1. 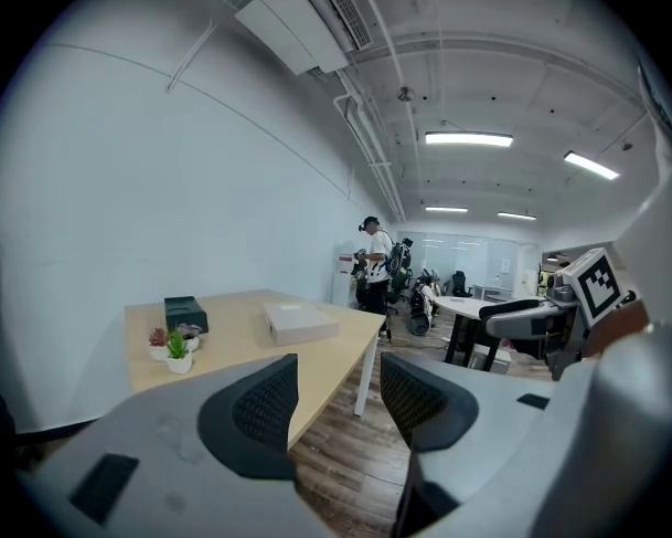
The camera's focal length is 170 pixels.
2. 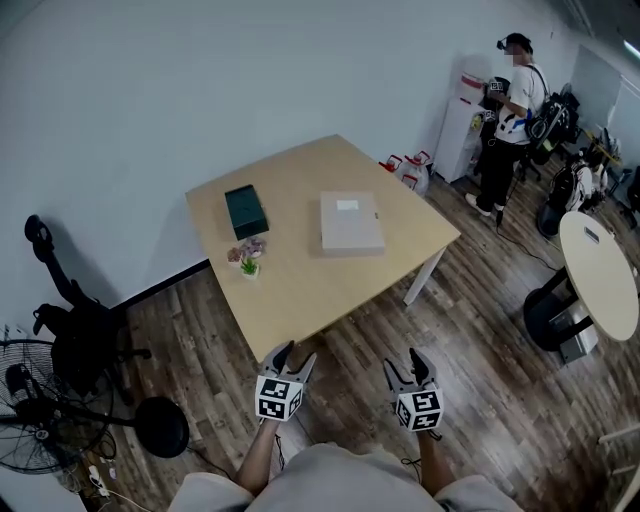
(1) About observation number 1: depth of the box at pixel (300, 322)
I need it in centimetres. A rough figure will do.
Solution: Approx. 55 centimeters
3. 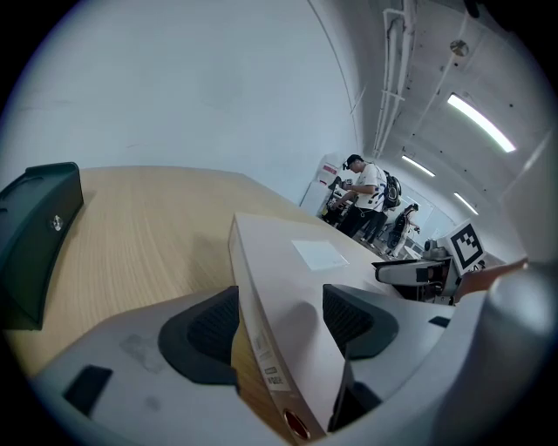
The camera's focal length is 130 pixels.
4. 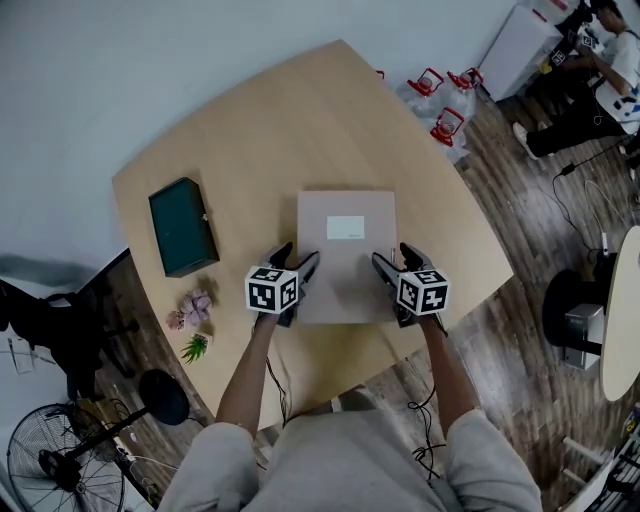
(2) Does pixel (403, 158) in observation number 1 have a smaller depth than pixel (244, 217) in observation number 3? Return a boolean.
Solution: False
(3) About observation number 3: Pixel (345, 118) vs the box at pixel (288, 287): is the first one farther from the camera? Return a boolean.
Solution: True
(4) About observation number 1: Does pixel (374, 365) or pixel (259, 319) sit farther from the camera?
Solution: Pixel (374, 365)
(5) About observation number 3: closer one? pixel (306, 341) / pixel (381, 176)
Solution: Pixel (306, 341)
